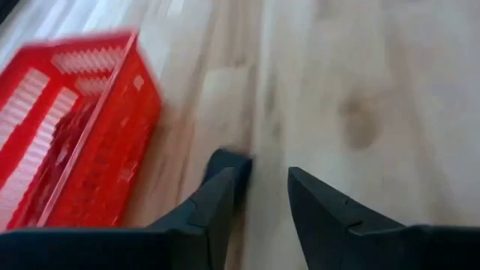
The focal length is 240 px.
Operator: Report fingertip-to-red basket near (71, 127) range. In centimetres, please. Answer in JSON.
Robot: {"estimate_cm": 18.1}
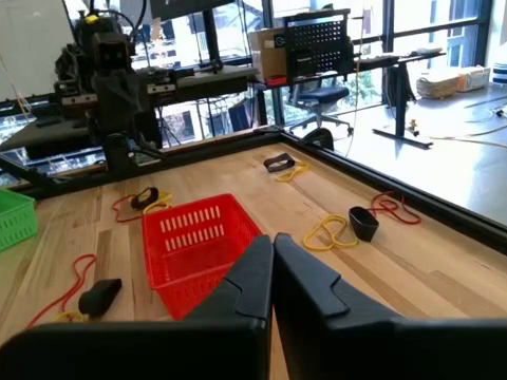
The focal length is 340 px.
Operator: Report fingertip-to-red basket near (195, 248) range. In centimetres, please. Answer in JSON.
Robot: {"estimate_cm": 33.2}
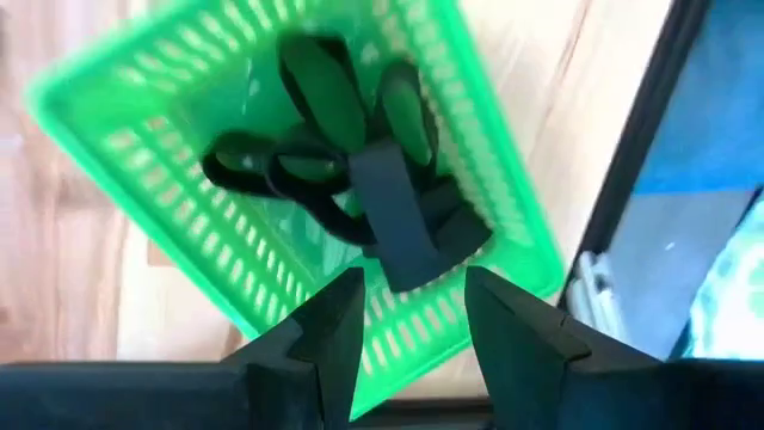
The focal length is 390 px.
Operator: Report fingertip-to-green basket near (156, 157) range. In centimetres, please. Answer in JSON.
Robot: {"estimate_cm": 9.8}
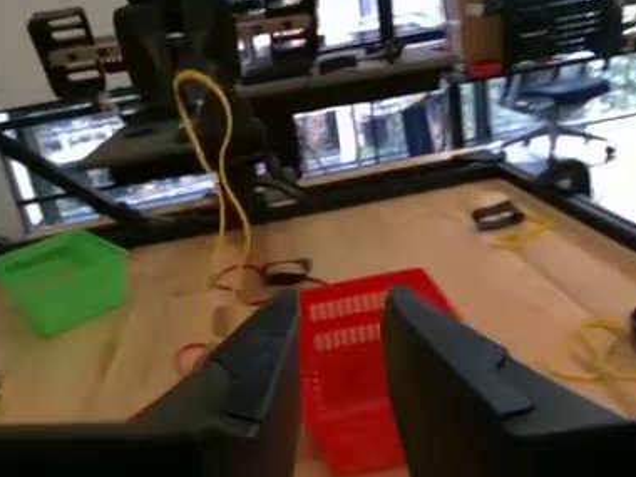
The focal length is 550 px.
Operator: Report fingertip-to-red basket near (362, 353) range. In centimetres, please. Answer in JSON.
Robot: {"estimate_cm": 33.3}
